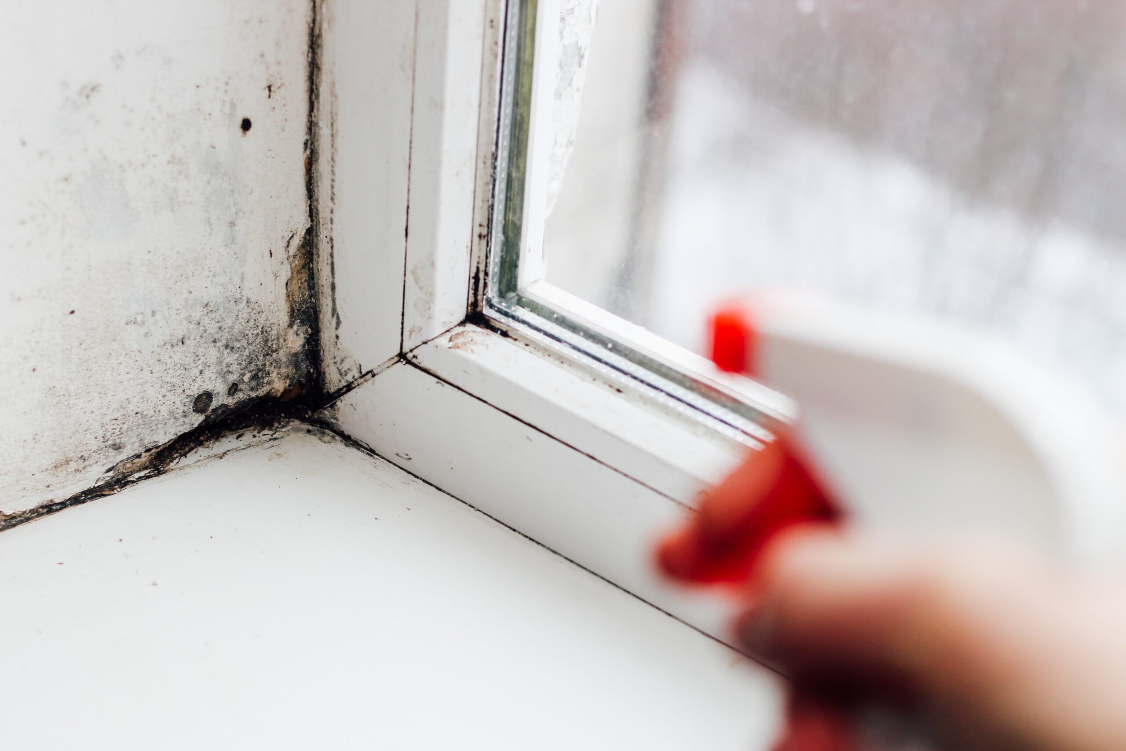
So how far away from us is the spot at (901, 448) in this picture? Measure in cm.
Approximately 29.6 centimeters.
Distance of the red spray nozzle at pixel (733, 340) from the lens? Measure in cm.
31.1 centimeters from the camera.
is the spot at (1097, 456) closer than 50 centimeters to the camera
yes
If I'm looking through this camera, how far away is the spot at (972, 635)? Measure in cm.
The spot at (972, 635) sits about 26.5 centimeters away.
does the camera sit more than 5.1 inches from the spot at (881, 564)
yes
